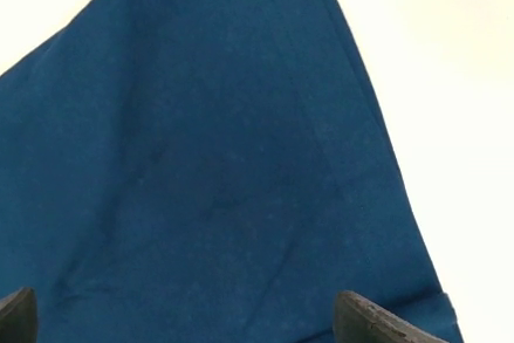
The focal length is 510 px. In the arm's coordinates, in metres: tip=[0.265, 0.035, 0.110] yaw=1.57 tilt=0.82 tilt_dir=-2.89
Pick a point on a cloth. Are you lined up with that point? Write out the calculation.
Cloth: pixel (160, 180)
Going straight down, the gripper lands at: (237, 260)
Gap right in the picture ≈ -0.038 m
Gap up in the picture ≈ 0.038 m
Picture right, in the arm's axes = (cos(yaw), sin(yaw)) = (cos(1.57), sin(1.57)) = (0.001, 1.000)
Picture up, in the arm's axes = (-sin(yaw), cos(yaw)) = (-1.000, 0.001)
Move = gap right · picture right + gap up · picture up = -0.038 · (0.001, 1.000) + 0.038 · (-1.000, 0.001) = (-0.038, -0.038) m
Target = tip + move = (0.265, 0.035) + (-0.038, -0.038) = (0.227, -0.003) m
Distance to move = √((-0.038)² + (-0.038)²) = 0.054 m
Lined up (within 0.02 m)? 0.054 ≥ 0.02, so no
